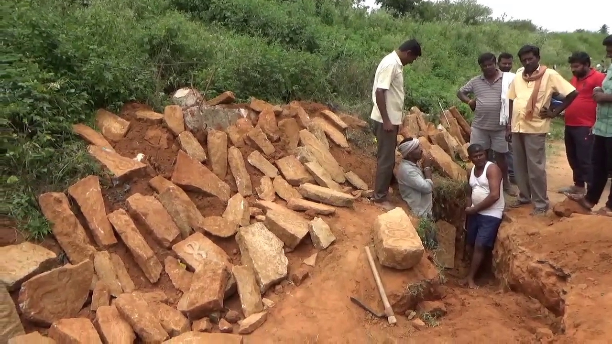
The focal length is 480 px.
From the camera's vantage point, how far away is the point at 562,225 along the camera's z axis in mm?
4492

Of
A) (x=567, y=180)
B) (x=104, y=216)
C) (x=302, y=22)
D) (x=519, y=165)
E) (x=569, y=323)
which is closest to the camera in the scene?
(x=569, y=323)

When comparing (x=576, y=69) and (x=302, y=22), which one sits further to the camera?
(x=302, y=22)

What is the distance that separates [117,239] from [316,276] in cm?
175

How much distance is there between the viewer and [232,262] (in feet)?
13.9

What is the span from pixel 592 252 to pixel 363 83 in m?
4.68

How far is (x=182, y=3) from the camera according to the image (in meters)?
9.52

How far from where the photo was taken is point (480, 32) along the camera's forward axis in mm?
15750

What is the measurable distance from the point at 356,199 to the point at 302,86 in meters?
2.33

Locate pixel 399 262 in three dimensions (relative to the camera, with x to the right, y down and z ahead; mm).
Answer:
(770, 742, 3980)

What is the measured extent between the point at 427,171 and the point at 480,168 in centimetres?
58

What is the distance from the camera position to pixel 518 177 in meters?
5.23

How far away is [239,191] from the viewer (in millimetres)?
4949

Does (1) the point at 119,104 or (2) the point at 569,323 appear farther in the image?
(1) the point at 119,104

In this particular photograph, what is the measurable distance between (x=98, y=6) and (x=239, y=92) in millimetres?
2977

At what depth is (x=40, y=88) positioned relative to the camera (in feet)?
15.2

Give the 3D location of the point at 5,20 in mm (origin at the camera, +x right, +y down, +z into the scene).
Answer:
(-1536, -772, 2467)

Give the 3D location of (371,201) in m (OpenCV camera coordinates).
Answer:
(0.71, 0.32, 5.21)

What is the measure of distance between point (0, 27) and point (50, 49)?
3.02 metres

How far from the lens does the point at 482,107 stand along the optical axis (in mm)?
5469

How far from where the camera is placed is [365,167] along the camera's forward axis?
598 centimetres

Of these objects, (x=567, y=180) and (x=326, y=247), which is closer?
(x=326, y=247)

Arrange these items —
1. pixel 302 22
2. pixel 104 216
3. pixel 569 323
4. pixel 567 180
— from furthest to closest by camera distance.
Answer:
pixel 302 22, pixel 567 180, pixel 104 216, pixel 569 323
